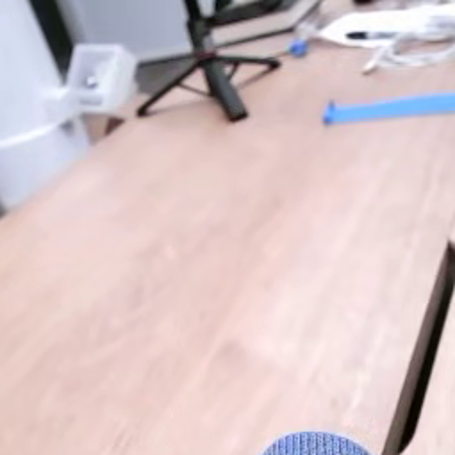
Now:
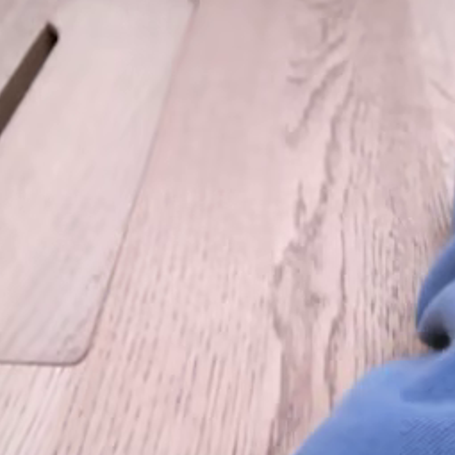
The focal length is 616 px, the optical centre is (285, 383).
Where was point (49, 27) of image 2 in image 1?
[450, 247]
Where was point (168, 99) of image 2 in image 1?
out of view
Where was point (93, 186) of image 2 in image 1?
out of view
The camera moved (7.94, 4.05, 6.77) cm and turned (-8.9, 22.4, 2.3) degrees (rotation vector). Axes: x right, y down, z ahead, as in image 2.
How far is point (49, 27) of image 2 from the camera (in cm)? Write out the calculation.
Same point in image 1: (450, 247)
Lens distortion: small
Corrected for the turn = (450, 247) rotated by (8.9, -22.4, -2.3) degrees = (199, 144)
Disparity in x = 199 - 49 = 150 px
Pixels from centre = 199 - 285 = -86 px
Depth = (focal length * move right - pixels from centre * move ahead) / disparity = (616 * 7.94 - (-86) * 6.77) / 150 = (4891.04 - (-582.22)) / 150 = 5473.26 / 150 = 36.5 cm
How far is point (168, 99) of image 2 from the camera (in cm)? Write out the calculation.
Same point in image 1: out of view, so can't triangulate
Estimated depth: about 31.9 cm
